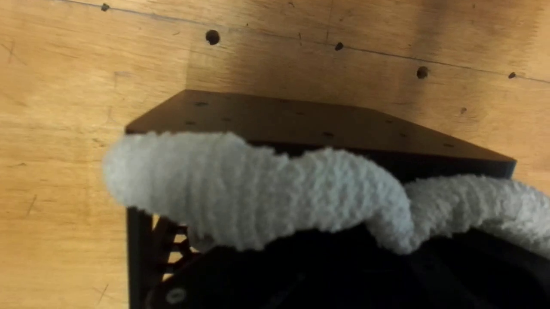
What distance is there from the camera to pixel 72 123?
217 millimetres

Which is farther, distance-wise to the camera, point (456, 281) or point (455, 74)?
point (455, 74)

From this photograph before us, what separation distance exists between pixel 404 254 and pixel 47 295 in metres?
0.275

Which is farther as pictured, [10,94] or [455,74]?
[455,74]

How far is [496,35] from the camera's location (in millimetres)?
243

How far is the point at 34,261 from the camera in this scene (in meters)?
0.237

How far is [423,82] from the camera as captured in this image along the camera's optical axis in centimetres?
24.4

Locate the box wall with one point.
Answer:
(300, 120)

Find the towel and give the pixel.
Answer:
(258, 189)

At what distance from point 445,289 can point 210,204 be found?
2.43 inches

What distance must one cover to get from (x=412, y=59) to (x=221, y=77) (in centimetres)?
14.3

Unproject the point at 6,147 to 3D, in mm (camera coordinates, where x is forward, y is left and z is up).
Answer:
(215, 184, 6)

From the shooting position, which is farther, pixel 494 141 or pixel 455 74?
pixel 494 141

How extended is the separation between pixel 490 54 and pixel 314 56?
0.462 feet

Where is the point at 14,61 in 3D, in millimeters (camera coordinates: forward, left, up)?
(203, 168, 61)

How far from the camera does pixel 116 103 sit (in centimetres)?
21.7

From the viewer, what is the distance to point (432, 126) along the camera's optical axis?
0.254 meters

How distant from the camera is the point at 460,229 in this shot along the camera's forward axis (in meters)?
0.104

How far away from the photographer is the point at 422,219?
3.94 inches
